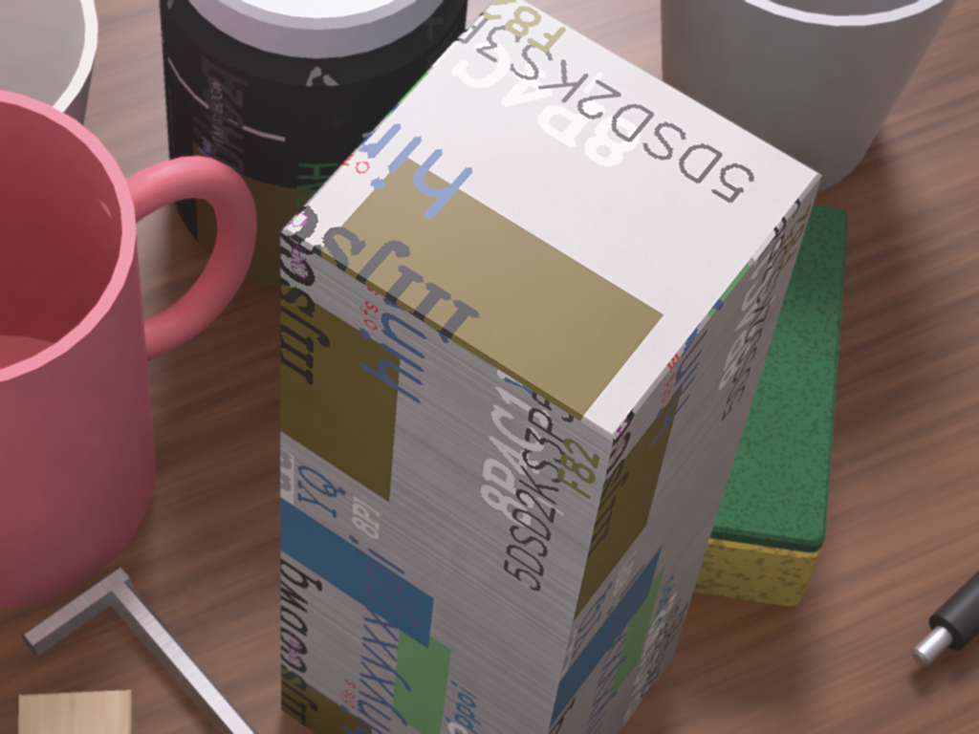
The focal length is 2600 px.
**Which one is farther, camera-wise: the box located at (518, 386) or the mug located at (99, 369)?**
The mug.

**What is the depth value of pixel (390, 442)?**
Roughly 19.7 in.

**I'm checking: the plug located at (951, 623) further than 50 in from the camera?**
No.

